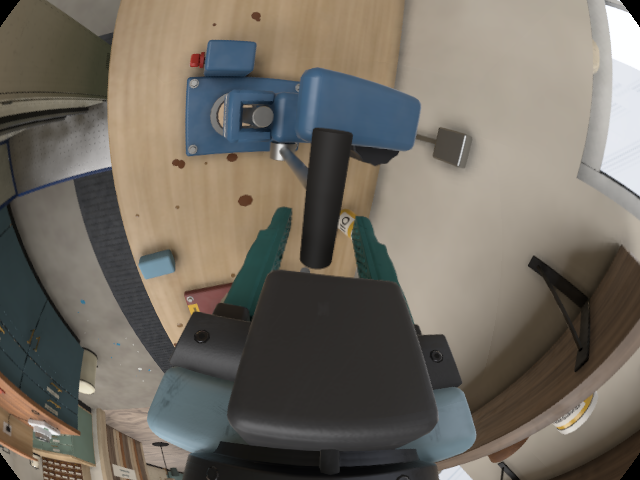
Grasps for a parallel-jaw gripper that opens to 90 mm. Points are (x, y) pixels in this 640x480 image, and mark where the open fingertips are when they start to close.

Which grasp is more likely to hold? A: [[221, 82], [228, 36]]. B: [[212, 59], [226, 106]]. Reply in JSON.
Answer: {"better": "A", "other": "finger_hits_object"}

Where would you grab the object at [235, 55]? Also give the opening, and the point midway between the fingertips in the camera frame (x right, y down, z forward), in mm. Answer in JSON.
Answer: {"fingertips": [[228, 80], [232, 38]], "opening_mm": 81, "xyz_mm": [-149, -299, 280]}

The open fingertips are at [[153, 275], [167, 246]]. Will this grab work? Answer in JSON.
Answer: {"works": true}

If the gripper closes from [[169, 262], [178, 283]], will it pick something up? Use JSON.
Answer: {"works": false, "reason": "finger_hits_object"}

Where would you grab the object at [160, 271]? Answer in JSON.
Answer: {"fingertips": [[156, 243], [170, 275]]}

